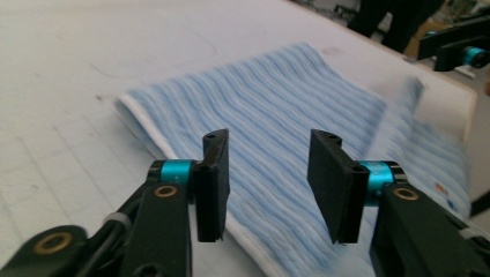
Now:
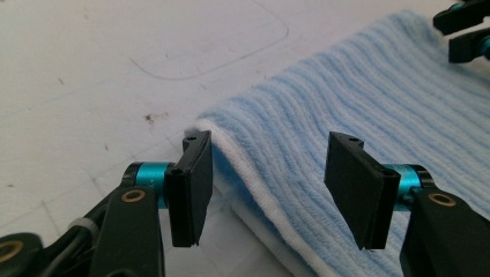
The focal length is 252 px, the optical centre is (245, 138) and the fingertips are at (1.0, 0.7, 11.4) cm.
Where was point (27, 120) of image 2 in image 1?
[12, 95]
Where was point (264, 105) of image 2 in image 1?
[169, 89]
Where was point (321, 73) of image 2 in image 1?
[226, 76]
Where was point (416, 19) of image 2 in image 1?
[311, 49]
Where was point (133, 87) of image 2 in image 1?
[90, 80]
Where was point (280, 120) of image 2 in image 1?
[179, 98]
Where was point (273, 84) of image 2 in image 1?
[183, 79]
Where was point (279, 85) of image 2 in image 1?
[186, 80]
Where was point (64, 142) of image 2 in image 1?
[37, 108]
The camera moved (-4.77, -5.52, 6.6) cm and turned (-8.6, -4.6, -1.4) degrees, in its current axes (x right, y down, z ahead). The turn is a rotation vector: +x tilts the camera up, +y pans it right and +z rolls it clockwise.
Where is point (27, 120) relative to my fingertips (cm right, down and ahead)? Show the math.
In image 1: (12, 95)
Lens distortion: small
Corrected for the turn = (12, 95) rotated by (8.6, 4.6, 1.4) degrees = (41, 54)
Disparity in y = 54 − 120 = -66 px
Pixels from centre = 54 − 138 = -84 px
Depth = (focal length × move down − pixels from centre × move ahead) / disparity = (252 × (-5.52) − (-84) × 6.6) / (-66) = (-1391.04 − (-554.4)) / (-66) = -836.64 / (-66) = 12.7 cm
Right of the camera = (x − centre x) × depth / focal length = (27 − 245) × 12.7 / 252 = -11.0 cm
Down from the camera = (y − centre y) × depth / focal length = (120 − 138) × 12.7 / 252 = -0.9 cm
Offset = (right, down, depth) − fingertips = (-11.0, -0.9, 12.7) − (1.0, 0.7, 11.4) = (-12.0, -1.6, 1.3) cm
Is that point where the fingertips would close? no
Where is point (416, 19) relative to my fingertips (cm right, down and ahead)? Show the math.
In image 1: (311, 49)
Lens distortion: small
Corrected for the turn = (311, 49) rotated by (8.6, 4.6, 1.4) degrees = (341, 3)
Disparity in x = 341 − 416 = -75 px
Pixels from centre = 341 − 245 = 96 px
Depth = (focal length × move right − pixels from centre × move ahead) / disparity = (252 × (-4.77) − 96 × 6.6) / (-75) = (-1202.04 − 633.6) / (-75) = -1835.64 / (-75) = 24.5 cm
Right of the camera ≈ 16.9 cm
Down from the camera ≈ -11.8 cm
Offset = (right, down, depth) − fingertips = (16.9, -11.8, 24.5) − (1.0, 0.7, 11.4) = (15.9, -12.5, 13.1) cm
Is that point where the fingertips would close? no
